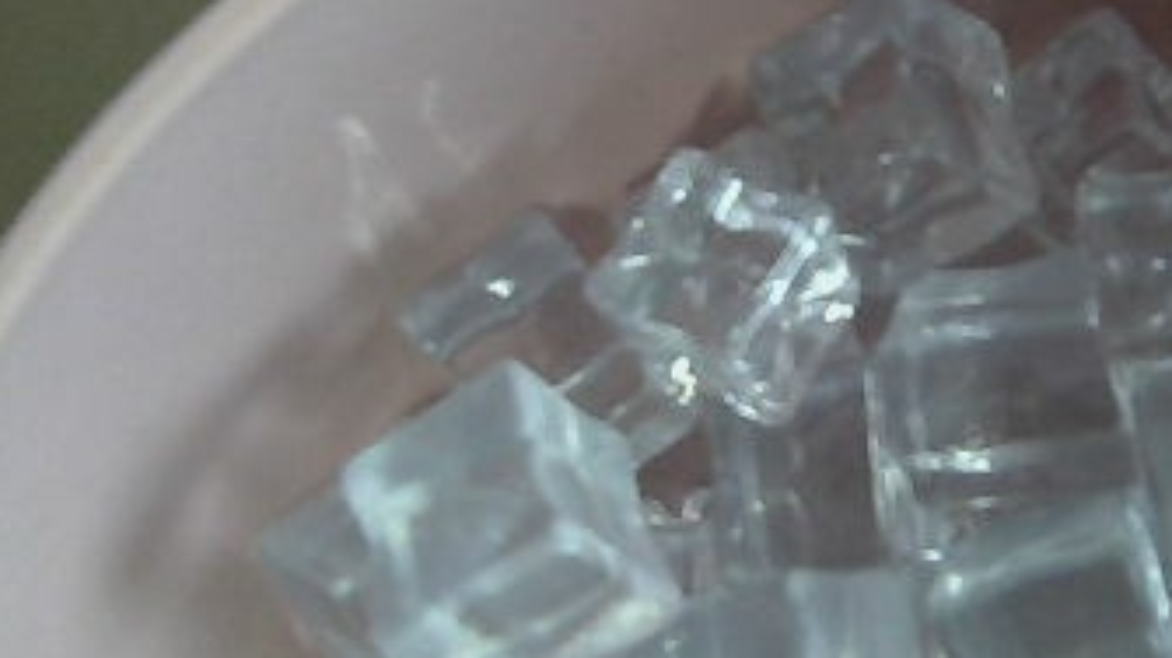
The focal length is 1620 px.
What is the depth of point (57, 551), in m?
0.14
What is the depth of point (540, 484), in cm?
14.7
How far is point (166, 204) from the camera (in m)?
0.12
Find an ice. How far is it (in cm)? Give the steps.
Pixel: (725, 281)
Edge pixels: (630, 220), (826, 348)
Size in pixels = √((826 - 630)² + (348 - 220)²) = 234 px
True size ≈ 2.3 cm
Distance = focal length × true size / size in pixels = 1620 × 2.3 / 234 = 15.9 cm
